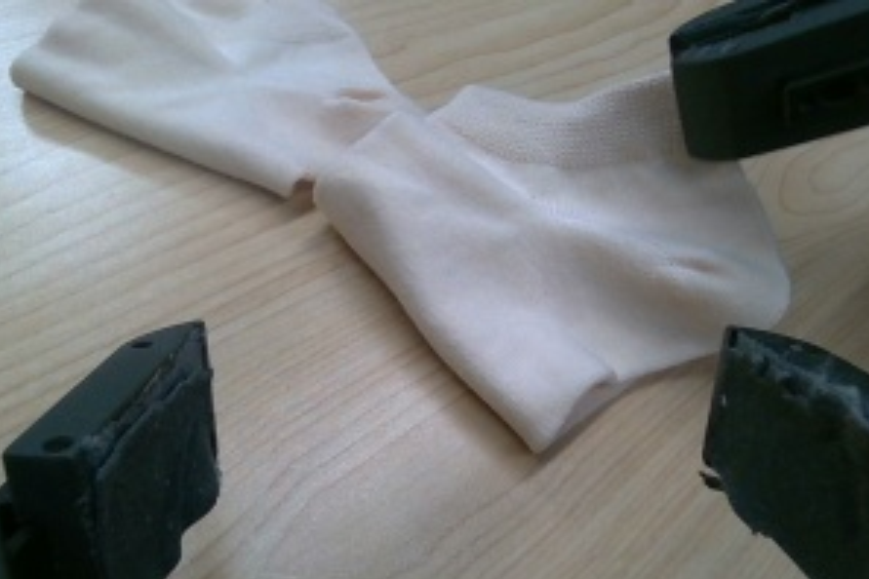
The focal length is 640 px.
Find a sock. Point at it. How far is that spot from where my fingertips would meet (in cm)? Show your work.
Where the fingertips would meet: at (452, 393), depth ≈ 11.4 cm
Sock: at (569, 247), depth ≈ 15.3 cm
Forward = object depth − fingertip depth = 15.3 − 11.4 = 3.9 cm
Right of the fingertips ≈ 3.2 cm
Down from the fingertips ≈ -3.3 cm
Total distance = √(forward² + right² + down²) = √(3.9² + 3.2² + (-3.3)²) = 6.0 cm
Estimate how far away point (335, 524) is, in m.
0.120
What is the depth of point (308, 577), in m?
0.113
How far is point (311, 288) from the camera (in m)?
0.153
